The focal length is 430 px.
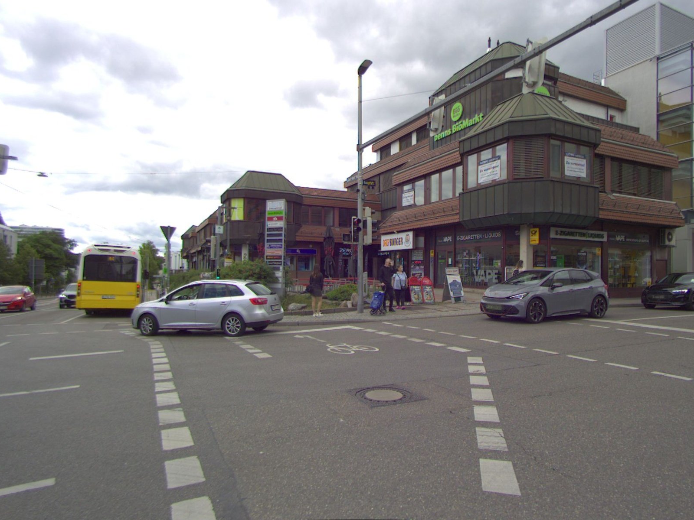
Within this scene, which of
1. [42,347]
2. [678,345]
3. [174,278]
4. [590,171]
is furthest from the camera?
[174,278]

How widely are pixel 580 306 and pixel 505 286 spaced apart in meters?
2.61

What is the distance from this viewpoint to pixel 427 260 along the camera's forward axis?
83.0 feet

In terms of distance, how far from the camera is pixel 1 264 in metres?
52.4

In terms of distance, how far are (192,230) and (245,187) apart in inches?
1722

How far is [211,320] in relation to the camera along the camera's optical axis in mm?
11047

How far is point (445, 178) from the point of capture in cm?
2771

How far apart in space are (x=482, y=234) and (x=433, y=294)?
4223mm

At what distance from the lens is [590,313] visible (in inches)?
507

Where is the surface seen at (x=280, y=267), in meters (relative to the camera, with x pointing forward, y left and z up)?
(16.61, 2.55, -0.27)

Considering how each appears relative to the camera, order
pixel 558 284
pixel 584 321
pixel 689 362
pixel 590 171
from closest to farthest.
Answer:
1. pixel 689 362
2. pixel 584 321
3. pixel 558 284
4. pixel 590 171

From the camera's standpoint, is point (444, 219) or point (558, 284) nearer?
point (558, 284)

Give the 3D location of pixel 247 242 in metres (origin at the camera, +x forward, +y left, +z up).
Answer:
(36.81, 8.52, 1.41)

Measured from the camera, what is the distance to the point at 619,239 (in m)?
21.6

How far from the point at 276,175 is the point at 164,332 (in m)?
26.8

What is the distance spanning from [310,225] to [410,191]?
12.7 m

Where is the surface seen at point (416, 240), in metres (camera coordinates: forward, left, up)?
(25.95, -4.26, 1.13)

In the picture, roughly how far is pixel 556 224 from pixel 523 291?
918 centimetres

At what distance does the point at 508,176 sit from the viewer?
715 inches

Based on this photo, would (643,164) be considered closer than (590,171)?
No

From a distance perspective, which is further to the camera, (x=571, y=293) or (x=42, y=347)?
(x=571, y=293)

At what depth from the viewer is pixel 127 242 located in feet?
66.6

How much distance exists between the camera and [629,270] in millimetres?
23449
